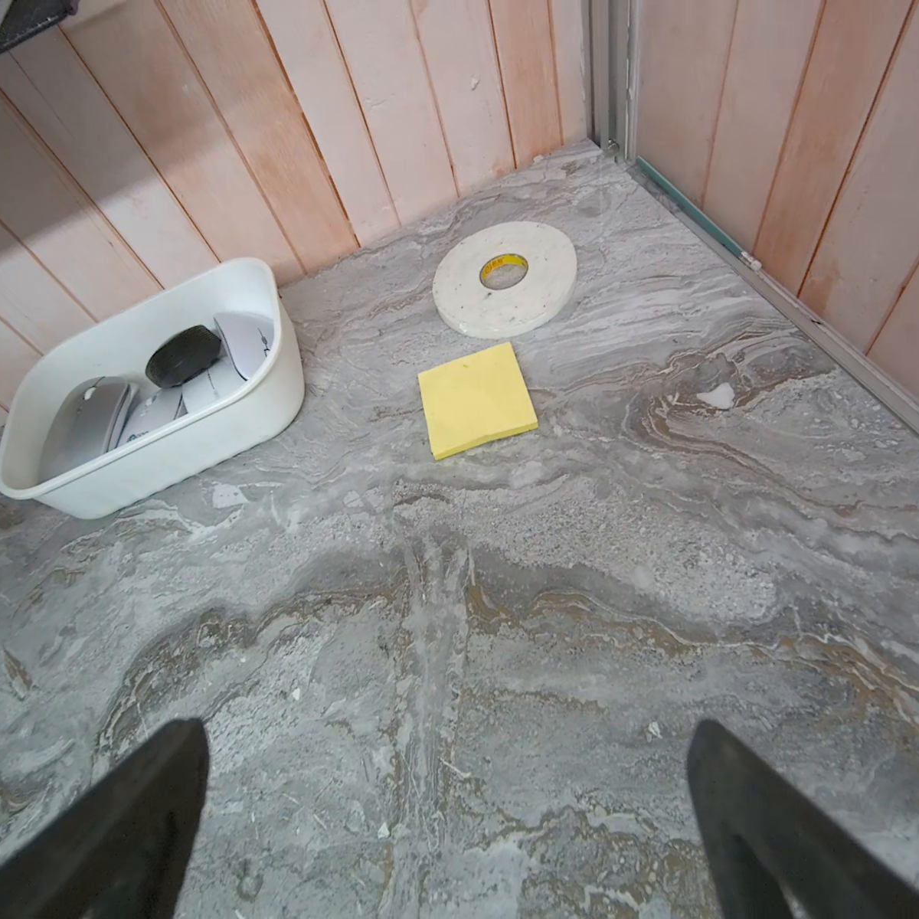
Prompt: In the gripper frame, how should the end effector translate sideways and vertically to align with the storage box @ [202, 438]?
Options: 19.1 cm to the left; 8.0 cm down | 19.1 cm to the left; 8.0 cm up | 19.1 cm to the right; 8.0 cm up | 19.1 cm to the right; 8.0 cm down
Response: 19.1 cm to the left; 8.0 cm down

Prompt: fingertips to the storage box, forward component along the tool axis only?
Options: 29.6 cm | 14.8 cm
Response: 29.6 cm

